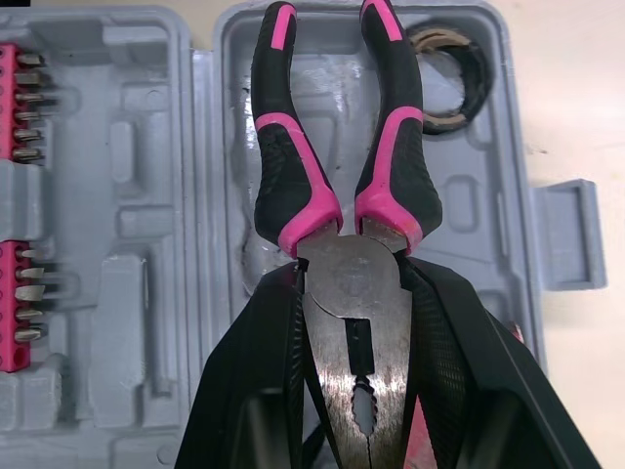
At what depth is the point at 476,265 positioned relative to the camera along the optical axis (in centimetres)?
15.9

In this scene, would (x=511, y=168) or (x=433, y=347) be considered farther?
(x=511, y=168)

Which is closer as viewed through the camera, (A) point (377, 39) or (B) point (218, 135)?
(A) point (377, 39)

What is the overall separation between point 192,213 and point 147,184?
0.080 feet

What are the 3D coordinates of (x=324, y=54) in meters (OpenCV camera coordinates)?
(0.005, -0.079, 0.167)

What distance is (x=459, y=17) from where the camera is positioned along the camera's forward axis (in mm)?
161

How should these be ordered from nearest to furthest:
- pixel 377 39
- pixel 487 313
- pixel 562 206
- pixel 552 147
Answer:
pixel 487 313
pixel 377 39
pixel 562 206
pixel 552 147

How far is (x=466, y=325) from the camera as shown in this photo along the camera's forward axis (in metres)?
0.063

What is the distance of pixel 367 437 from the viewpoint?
68 mm

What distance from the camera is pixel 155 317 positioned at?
146 millimetres

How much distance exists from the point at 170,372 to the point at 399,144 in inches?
4.58

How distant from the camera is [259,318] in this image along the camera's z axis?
0.217ft

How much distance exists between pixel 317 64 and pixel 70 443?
0.593 ft

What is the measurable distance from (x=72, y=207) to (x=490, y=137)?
17.7 cm

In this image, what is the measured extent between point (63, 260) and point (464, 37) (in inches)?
7.41

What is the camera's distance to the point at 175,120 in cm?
14.8

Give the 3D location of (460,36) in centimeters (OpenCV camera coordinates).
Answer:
(6.2, -8.4, 16.1)

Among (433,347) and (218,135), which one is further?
(218,135)

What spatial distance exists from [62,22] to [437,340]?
0.183m

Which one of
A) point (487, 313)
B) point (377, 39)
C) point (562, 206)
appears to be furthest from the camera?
point (562, 206)

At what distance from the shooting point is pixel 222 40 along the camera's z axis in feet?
0.500

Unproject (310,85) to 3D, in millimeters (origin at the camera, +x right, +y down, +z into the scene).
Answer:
(-2, -65, 166)

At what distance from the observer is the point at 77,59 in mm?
160
